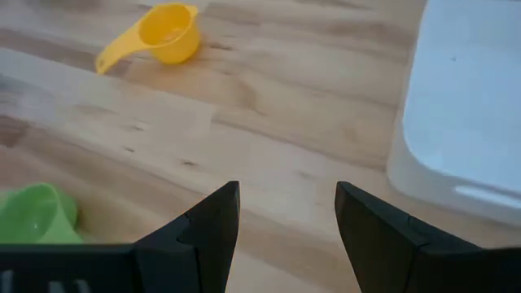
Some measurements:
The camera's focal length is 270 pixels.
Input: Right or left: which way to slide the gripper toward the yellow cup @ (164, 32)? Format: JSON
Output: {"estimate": "left"}
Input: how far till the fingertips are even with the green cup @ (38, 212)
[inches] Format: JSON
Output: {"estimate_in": 5.4}
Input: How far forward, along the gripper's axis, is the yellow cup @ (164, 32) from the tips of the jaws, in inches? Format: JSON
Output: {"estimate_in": 10.7}
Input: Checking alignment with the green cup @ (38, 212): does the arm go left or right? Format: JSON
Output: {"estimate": "left"}
